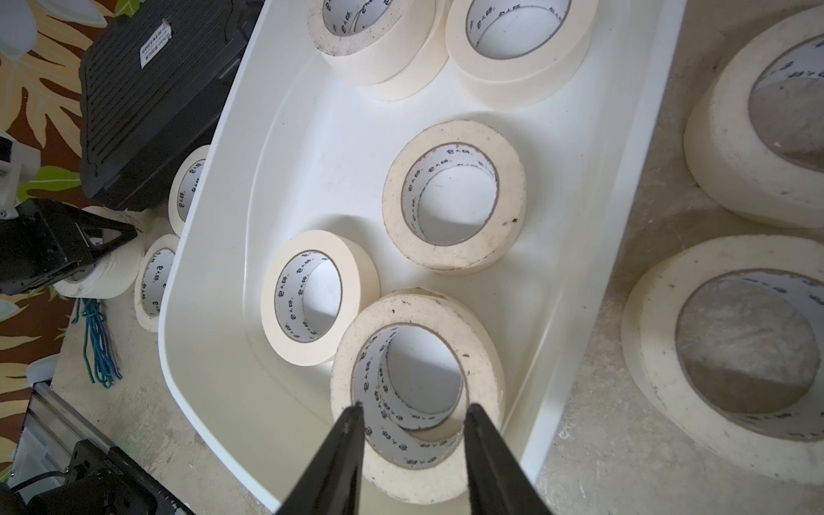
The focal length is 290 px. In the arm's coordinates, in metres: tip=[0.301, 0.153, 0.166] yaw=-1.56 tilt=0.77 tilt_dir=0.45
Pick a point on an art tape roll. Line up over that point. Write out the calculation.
Art tape roll: pixel (304, 346)
Spot straight below the gripper: (464, 380)
Gap right in the image ≈ -0.152 m
Gap up in the image ≈ 0.012 m
Image right, in the arm's axes = (cos(yaw), sin(yaw)) = (cos(-1.56), sin(-1.56)) = (0.011, -1.000)
Image up, in the arm's axes = (-sin(yaw), cos(yaw)) = (1.000, 0.011)
Move = gap right × image right + gap up × image up = -0.152 × (0.011, -1.000) + 0.012 × (1.000, 0.011) = (0.010, 0.152) m
Goal = tip + move = (0.301, 0.153) + (0.010, 0.152) = (0.311, 0.305) m
Length of the move = √(0.010² + 0.152²) = 0.152 m
Lined up to begin with (within 0.02 m)? 0.152 ≥ 0.02, so no
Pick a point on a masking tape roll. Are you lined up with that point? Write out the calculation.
Masking tape roll: pixel (367, 38)
Spot straight below the gripper: (464, 380)
Gap right in the image ≈ -0.071 m
Gap up in the image ≈ 0.248 m
Image right, in the arm's axes = (cos(yaw), sin(yaw)) = (cos(-1.56), sin(-1.56)) = (0.011, -1.000)
Image up, in the arm's axes = (-sin(yaw), cos(yaw)) = (1.000, 0.011)
Move = gap right × image right + gap up × image up = -0.071 × (0.011, -1.000) + 0.248 × (1.000, 0.011) = (0.247, 0.074) m
Goal = tip + move = (0.301, 0.153) + (0.247, 0.074) = (0.548, 0.227) m
Length of the move = √(0.247² + 0.074²) = 0.258 m
Lined up (within 0.02 m)? 0.258 ≥ 0.02, so no
